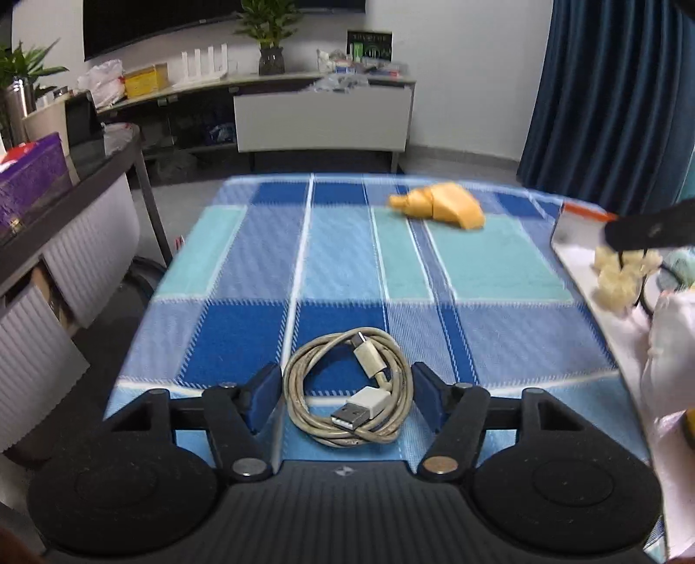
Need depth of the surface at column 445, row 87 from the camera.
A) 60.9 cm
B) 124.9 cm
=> B)
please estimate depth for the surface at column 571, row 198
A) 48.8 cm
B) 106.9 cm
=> B)
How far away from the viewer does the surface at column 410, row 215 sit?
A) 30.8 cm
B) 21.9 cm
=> A)
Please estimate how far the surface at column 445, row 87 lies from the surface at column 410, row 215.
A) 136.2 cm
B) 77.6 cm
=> A)
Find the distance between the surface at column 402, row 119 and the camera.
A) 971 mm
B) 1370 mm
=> A)
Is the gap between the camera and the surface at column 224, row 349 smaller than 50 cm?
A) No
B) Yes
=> B)
